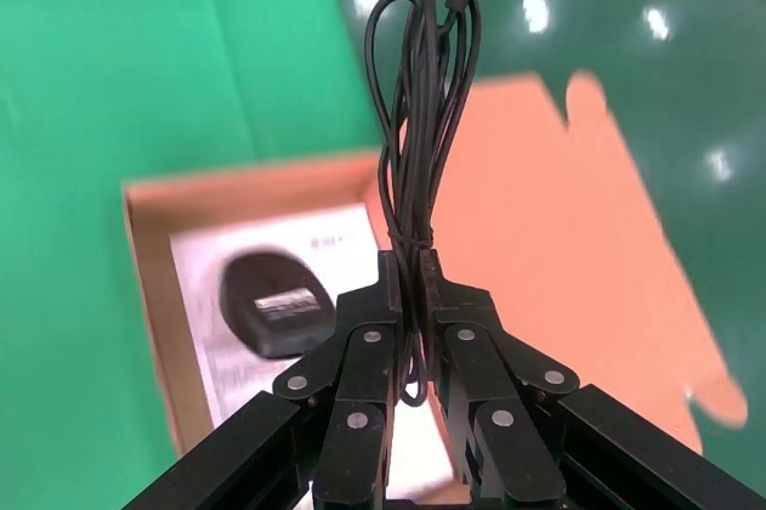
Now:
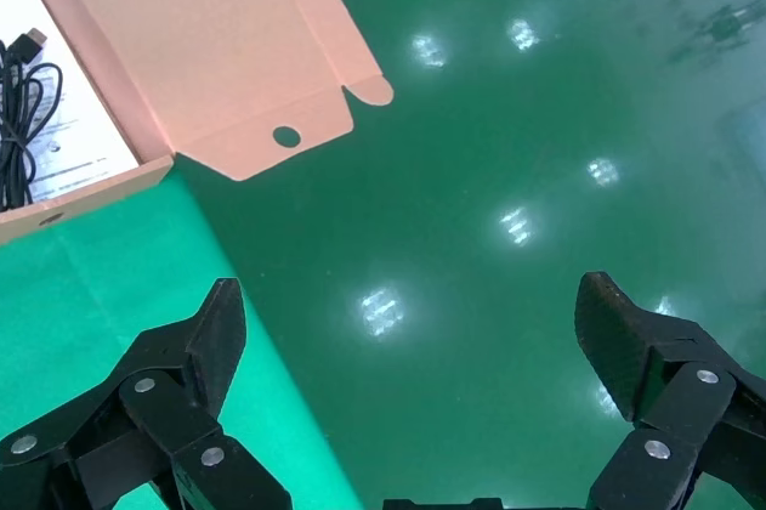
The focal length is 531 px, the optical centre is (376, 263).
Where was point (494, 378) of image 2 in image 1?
out of view
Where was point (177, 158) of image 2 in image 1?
hidden
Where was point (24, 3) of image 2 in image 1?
[362, 272]
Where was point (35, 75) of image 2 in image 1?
hidden
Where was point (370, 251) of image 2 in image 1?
out of view
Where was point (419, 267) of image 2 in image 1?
out of view
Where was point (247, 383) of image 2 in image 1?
out of view
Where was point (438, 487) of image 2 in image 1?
out of view
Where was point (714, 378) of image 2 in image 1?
on the gripper
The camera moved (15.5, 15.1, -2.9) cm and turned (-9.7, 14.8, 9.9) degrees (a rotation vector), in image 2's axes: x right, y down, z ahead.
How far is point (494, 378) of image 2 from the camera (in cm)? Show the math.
Match in image 1: out of view, so can't triangulate
Depth by eye ≈ 55.1 cm
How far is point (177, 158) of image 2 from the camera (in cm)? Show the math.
Match in image 1: hidden, so can't triangulate
Depth by eye ≈ 43.0 cm
